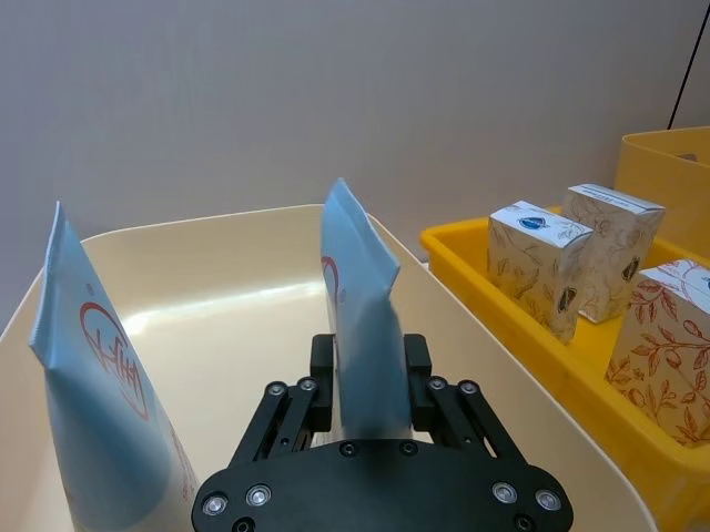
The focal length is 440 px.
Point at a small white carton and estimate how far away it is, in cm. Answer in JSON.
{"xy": [538, 248], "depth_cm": 28.3}
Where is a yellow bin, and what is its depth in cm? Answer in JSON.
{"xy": [669, 473], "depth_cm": 17.8}
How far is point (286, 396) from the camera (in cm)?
15.5
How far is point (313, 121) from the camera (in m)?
0.36
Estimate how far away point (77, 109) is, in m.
0.30
